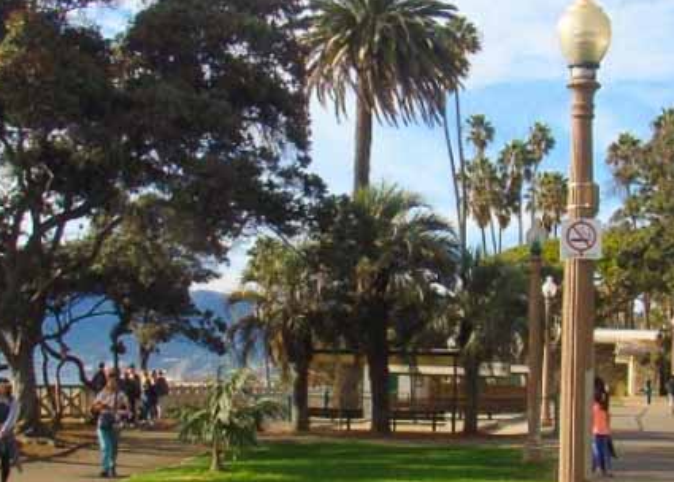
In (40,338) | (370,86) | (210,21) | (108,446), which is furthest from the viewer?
(370,86)

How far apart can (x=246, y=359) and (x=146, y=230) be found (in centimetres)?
760

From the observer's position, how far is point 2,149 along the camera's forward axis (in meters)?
29.1

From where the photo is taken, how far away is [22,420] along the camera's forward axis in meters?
31.4

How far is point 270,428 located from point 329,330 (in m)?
4.45

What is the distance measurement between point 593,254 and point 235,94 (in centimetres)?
1863

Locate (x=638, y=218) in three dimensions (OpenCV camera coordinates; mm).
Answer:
(6784, -520, 32067)

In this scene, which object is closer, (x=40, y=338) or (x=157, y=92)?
(x=157, y=92)

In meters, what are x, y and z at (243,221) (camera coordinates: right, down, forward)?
(-1.92, -0.41, 29.24)

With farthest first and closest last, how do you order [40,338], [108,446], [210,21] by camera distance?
[40,338], [210,21], [108,446]

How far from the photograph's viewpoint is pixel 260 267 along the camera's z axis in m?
36.9

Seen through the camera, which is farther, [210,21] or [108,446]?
[210,21]

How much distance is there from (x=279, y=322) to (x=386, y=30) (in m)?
13.9

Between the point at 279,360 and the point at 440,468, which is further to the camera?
the point at 279,360

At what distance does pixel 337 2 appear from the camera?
47878 mm

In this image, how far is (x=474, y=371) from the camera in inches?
1450

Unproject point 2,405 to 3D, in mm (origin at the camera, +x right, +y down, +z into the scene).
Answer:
(-4536, 2222, 19381)

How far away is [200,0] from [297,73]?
281cm

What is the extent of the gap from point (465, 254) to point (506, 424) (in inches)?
462

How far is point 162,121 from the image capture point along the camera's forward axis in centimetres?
2647

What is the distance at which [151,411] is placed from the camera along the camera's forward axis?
45363 millimetres

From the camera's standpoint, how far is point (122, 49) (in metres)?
28.0

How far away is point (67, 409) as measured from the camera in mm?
47274
